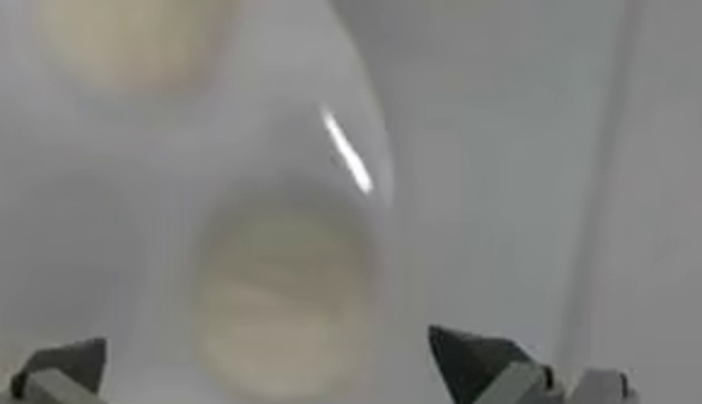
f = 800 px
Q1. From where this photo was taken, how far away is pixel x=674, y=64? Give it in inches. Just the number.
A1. 20.3

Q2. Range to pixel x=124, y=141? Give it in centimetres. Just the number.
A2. 32.3

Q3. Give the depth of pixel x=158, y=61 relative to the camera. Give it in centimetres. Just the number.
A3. 32.8

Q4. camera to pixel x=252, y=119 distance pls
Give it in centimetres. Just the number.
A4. 35.5

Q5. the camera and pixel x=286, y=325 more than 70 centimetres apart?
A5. no

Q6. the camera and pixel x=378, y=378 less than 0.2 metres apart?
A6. no

